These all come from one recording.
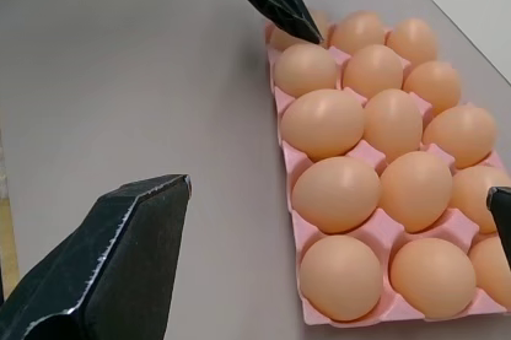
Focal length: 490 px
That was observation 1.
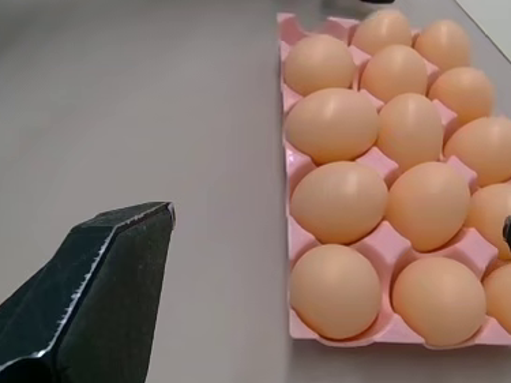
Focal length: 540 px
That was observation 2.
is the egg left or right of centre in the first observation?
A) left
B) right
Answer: B) right
